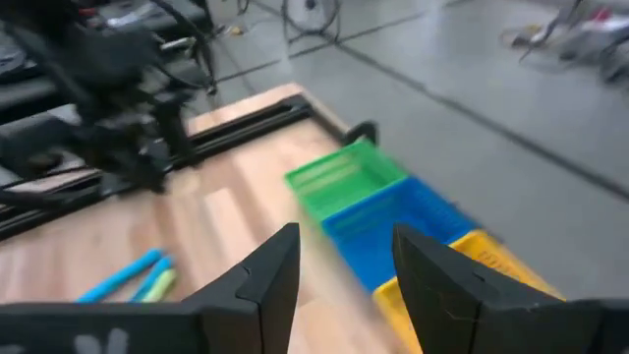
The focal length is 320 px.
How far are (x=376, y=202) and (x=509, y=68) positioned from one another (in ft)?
8.61

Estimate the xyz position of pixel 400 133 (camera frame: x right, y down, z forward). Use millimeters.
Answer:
(537, -287, 2027)

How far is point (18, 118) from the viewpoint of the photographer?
0.84 meters

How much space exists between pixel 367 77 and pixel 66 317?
9.075 ft

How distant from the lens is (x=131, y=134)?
294 millimetres

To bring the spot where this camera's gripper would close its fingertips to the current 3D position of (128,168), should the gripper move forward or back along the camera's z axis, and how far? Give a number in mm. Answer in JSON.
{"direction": "forward", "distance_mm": 177}

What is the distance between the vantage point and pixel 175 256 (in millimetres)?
477

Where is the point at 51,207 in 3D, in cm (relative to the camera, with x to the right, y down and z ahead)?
(-45.9, 5.1, 54.8)

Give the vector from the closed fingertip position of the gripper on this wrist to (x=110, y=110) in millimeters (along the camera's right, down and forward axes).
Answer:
(-192, -78, 170)

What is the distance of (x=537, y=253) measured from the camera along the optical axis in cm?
132.4

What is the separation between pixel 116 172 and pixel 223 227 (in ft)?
0.75

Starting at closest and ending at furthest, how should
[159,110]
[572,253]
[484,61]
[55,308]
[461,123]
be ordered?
[55,308] → [159,110] → [572,253] → [461,123] → [484,61]

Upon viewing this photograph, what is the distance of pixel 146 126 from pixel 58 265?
347mm

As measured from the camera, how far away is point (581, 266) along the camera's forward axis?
1.26m

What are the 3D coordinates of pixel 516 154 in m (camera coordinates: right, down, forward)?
(1.116, -0.131, 1.764)

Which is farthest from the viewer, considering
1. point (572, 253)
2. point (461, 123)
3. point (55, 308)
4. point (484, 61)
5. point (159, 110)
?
point (484, 61)

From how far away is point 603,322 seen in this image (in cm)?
3.6

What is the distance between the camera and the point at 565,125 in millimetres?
1902

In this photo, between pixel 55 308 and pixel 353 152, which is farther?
pixel 353 152

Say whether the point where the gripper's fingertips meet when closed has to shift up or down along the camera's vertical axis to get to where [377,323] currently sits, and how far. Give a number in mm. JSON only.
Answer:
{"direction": "down", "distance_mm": 151}

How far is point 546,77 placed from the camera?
2.32 meters

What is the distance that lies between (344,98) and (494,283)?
7.985ft

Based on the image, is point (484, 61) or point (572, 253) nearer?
point (572, 253)

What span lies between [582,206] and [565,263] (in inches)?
14.41

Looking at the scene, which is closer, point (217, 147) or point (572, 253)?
point (217, 147)

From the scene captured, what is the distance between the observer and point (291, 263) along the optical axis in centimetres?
8.6

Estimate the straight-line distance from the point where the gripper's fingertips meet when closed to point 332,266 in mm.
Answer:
341
